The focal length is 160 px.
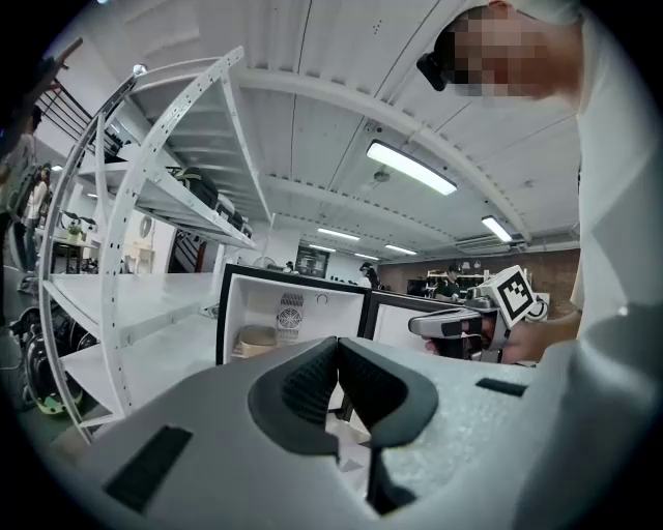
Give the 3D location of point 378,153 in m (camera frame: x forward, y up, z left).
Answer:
(1.347, 1.084, -0.444)

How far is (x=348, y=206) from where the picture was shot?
10.234ft

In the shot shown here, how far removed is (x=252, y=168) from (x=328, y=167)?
5.433 feet

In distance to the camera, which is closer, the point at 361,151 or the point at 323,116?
the point at 323,116

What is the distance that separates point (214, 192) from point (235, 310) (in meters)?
0.84

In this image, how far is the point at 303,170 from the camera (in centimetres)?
239.0

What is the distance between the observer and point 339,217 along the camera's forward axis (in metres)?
4.01

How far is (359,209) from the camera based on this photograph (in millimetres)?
3174

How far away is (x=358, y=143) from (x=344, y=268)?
360.5cm

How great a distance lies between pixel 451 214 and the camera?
271.7 cm

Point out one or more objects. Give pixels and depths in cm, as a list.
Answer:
- tan container (256,337): 43.5 cm

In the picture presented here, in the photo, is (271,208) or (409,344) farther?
(271,208)

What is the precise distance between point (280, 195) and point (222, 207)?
103.35 inches

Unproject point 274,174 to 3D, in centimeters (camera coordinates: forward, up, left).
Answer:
(259.5, 164.2, 111.9)

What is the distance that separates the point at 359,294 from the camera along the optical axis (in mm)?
474

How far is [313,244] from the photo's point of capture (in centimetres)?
476.4

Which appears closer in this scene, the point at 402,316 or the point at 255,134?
the point at 402,316

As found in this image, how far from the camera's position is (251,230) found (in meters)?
1.81
